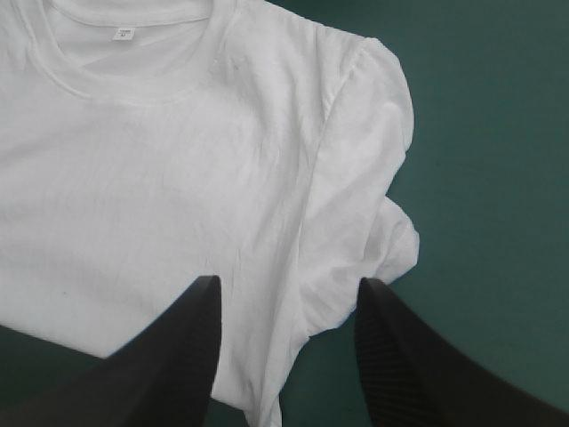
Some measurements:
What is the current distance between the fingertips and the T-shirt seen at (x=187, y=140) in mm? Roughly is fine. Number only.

243

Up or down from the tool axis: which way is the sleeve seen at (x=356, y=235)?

down

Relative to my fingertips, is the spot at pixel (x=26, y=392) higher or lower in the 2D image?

lower

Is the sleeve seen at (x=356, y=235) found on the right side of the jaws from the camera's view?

yes

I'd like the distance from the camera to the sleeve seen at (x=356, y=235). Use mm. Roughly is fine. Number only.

300

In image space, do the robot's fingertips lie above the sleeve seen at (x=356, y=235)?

no

